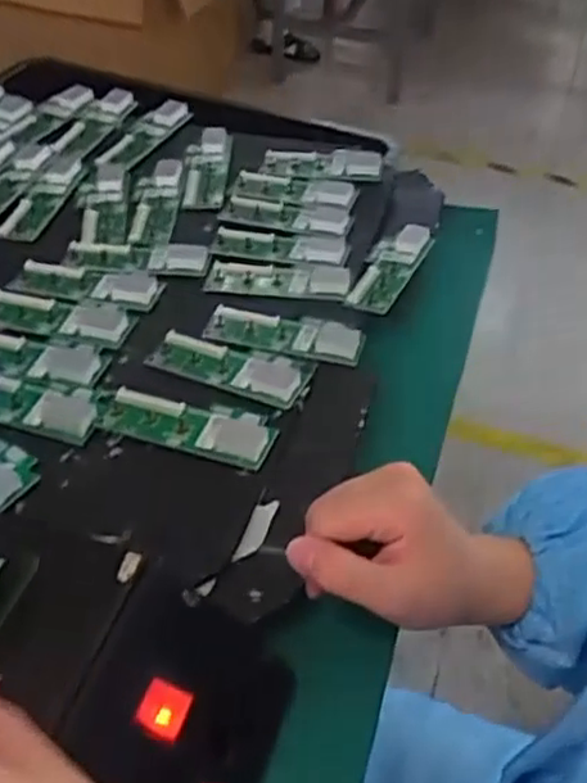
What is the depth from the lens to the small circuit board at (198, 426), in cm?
45.3
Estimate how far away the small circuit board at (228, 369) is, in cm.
48.5
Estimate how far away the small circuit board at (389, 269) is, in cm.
55.9
